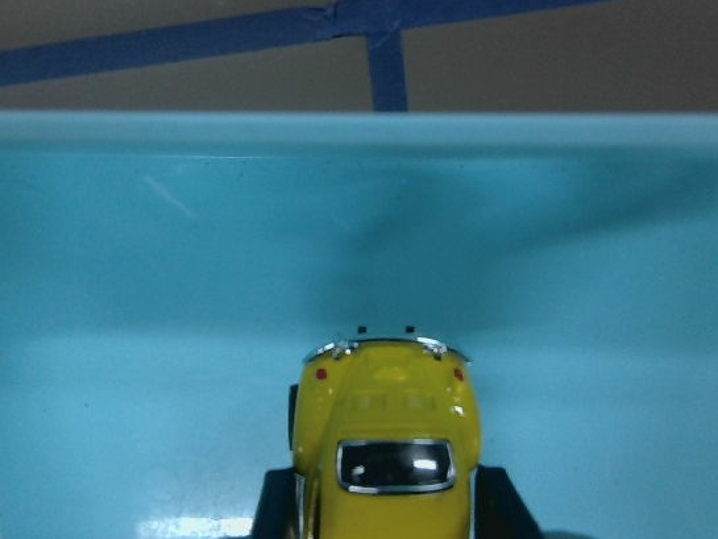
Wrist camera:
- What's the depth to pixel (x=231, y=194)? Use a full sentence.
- Pixel (x=231, y=194) lies at roughly 18 centimeters from the camera.
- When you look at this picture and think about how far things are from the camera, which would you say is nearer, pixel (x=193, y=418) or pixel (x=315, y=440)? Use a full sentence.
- Looking at pixel (x=193, y=418) and pixel (x=315, y=440), what sits nearer the lens is pixel (x=315, y=440).
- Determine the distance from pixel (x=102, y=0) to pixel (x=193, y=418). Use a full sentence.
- As the crow flies, pixel (x=102, y=0) to pixel (x=193, y=418) is 13 centimeters.
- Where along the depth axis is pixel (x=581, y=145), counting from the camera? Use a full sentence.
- In camera coordinates, pixel (x=581, y=145) has a depth of 18 centimeters.
